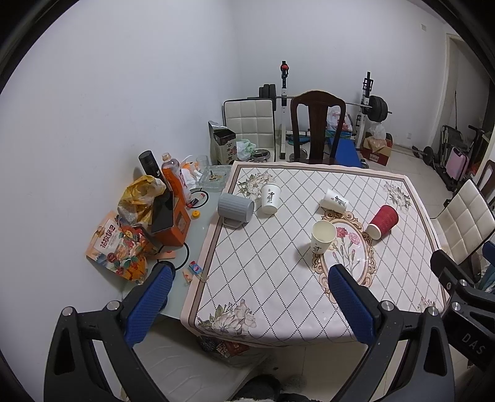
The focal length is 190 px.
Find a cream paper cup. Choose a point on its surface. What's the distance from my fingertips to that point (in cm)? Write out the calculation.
Where the fingertips would meet: at (248, 258), depth ≈ 13.1 cm
Cream paper cup: at (322, 236), depth ≈ 49.8 cm
Ahead = object depth − fingertip depth = 49.8 − 13.1 = 36.7 cm
Right of the fingertips ≈ 20.7 cm
Down from the fingertips ≈ 4.1 cm
Distance = √(ahead² + right² + down²) = √(36.7² + 20.7² + 4.1²) = 42.3 cm
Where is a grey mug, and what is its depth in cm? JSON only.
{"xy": [235, 208], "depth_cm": 61.0}
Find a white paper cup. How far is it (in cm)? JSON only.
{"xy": [335, 200], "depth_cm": 60.8}
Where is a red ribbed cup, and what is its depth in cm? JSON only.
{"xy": [382, 221], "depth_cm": 51.3}
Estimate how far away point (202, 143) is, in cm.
114.4
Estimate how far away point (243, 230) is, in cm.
63.5
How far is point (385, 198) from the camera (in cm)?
66.3
